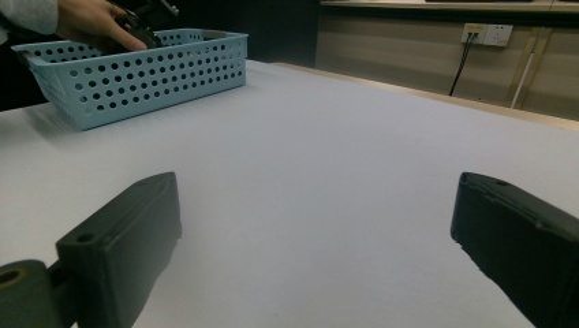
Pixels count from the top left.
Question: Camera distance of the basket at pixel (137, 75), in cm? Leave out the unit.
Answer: 38.6

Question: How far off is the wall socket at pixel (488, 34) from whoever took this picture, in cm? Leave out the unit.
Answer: 120.5

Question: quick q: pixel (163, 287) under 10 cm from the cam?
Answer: no

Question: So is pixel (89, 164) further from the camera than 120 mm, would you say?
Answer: yes

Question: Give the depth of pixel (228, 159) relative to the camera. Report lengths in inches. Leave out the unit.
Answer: 12.1

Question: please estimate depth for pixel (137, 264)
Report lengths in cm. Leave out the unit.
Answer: 6.7

